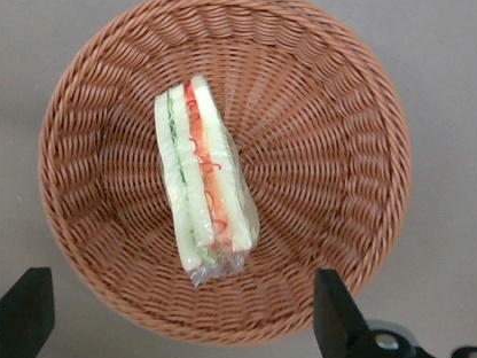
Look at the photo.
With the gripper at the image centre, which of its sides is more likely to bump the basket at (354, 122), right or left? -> right
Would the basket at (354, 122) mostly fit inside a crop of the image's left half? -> no
